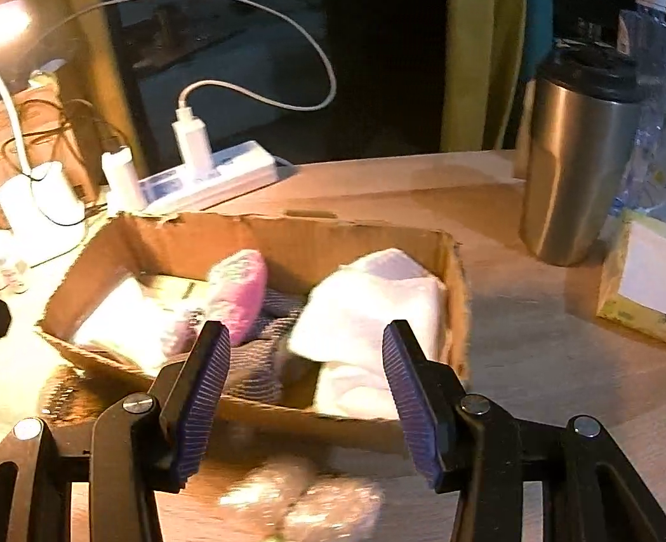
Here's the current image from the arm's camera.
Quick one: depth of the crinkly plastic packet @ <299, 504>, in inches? The crinkly plastic packet @ <299, 504> sits about 6.3 in away.
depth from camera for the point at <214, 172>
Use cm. 40.2 cm from the camera.
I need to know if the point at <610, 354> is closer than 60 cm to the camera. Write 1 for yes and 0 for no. 1
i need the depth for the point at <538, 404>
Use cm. Estimated at 21.7 cm.
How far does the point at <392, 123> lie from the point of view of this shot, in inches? I'd say 35.3 in.
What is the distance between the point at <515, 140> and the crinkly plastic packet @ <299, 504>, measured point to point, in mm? roughly 968 mm
